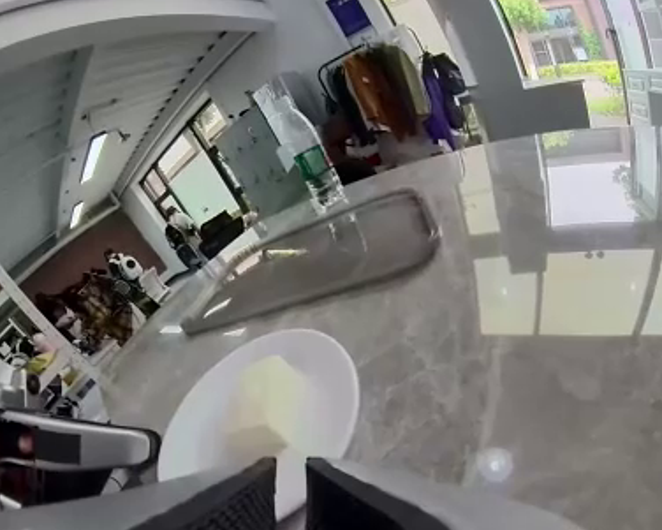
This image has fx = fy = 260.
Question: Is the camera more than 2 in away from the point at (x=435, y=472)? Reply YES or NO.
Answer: YES

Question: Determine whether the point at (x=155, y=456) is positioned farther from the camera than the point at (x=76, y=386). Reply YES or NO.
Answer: NO

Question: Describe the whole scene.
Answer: A gripper reaches over a shiny grey marble-look table holding a white plate with a pale yellowish item on it, a flat tray and a clear plastic bottle. Behind the table are a rack of hanging clothes, windows and a cluttered area on the left. The view is tilted, and bright daylight comes in from outside.

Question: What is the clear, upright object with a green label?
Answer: A plastic bottle.

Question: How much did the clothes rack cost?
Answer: The photo can't show that.

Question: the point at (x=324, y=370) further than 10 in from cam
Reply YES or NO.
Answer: NO

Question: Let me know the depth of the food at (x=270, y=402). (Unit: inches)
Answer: about 5.2 in

